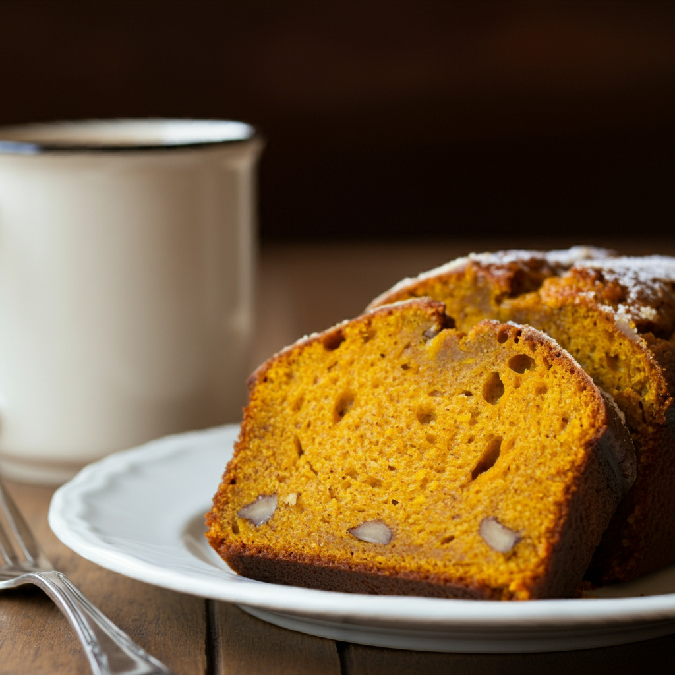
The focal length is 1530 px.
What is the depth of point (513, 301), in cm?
43.4
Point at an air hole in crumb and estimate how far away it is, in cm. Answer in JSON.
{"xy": [488, 457], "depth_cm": 39.0}
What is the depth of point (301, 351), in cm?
43.0
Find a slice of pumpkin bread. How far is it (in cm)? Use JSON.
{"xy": [422, 461], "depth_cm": 39.7}
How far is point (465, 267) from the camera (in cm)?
44.6
